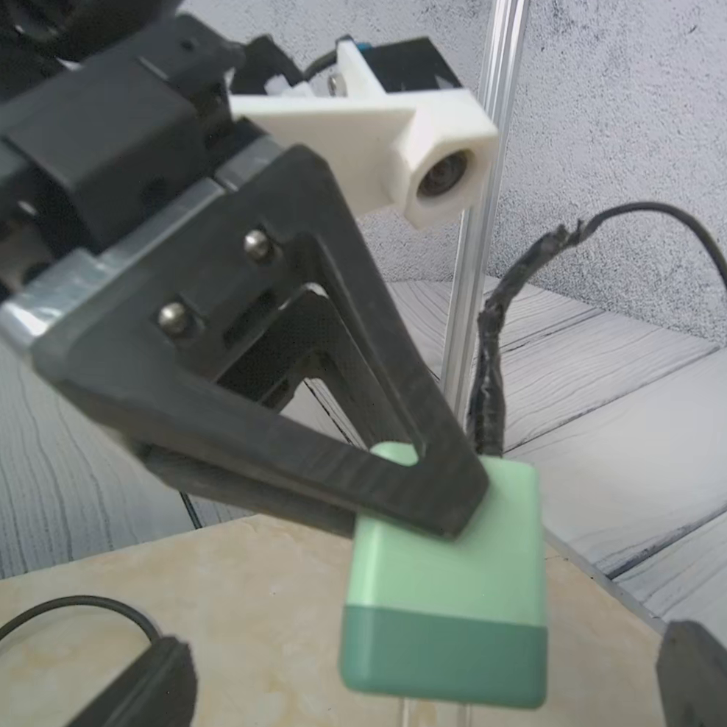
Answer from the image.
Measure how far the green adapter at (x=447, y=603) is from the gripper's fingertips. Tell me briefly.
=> The gap from the gripper tips to the green adapter at (x=447, y=603) is around 10 millimetres.
